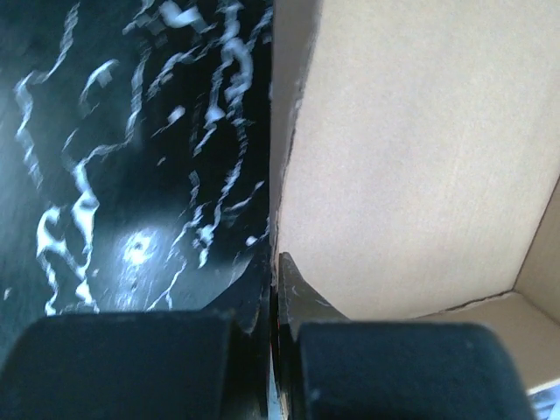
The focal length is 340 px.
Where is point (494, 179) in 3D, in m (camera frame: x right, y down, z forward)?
(0.150, -0.024, 0.238)

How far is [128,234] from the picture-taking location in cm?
18.6

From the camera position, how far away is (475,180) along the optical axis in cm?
23.3

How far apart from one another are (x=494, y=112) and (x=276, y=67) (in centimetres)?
14.0

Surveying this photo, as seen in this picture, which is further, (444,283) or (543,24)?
(444,283)

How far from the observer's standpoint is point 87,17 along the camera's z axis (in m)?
0.151

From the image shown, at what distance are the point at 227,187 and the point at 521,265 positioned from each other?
0.259 metres

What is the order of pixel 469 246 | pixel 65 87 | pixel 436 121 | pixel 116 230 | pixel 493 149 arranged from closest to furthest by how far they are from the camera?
pixel 65 87, pixel 116 230, pixel 436 121, pixel 493 149, pixel 469 246

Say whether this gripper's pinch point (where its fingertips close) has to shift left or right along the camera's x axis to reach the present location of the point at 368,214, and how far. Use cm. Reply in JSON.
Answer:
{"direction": "right", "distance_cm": 5.7}

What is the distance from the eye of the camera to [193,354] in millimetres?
32

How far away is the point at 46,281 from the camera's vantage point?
0.174 metres

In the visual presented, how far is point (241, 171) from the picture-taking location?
0.680 ft

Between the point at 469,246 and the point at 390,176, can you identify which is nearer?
the point at 390,176

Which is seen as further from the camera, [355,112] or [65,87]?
[355,112]

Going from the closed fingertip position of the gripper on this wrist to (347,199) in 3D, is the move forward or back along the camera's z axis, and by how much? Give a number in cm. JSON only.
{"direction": "forward", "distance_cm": 5.7}

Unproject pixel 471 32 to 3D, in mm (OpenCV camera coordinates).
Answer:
(105, -100, 186)

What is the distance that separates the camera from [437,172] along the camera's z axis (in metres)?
0.220

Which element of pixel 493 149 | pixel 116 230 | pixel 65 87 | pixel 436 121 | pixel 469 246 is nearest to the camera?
pixel 65 87

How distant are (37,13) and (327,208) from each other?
166 millimetres

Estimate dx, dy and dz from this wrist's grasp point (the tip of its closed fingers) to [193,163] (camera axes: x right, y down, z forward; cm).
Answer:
(-4.7, -4.7, 4.3)

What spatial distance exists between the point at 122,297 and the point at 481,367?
0.200 m

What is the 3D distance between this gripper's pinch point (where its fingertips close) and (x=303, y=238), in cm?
6.0

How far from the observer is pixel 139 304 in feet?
0.658

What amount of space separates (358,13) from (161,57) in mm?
100

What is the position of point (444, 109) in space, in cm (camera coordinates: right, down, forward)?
(9.7, -6.2, 20.2)

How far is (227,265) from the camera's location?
8.71 inches

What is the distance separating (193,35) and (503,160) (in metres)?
0.214
